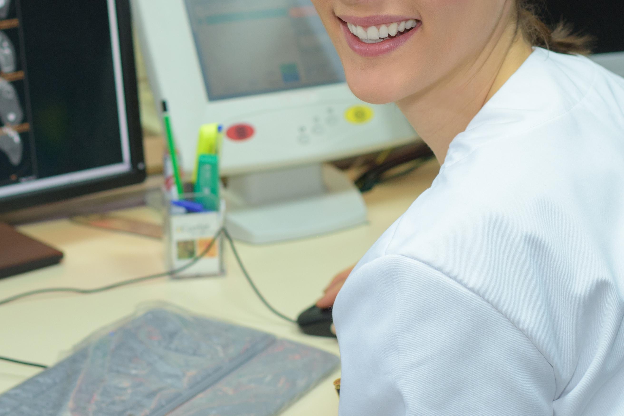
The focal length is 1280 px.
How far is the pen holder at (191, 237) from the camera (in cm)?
139.5
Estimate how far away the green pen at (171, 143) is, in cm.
142.6
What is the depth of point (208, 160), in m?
1.406
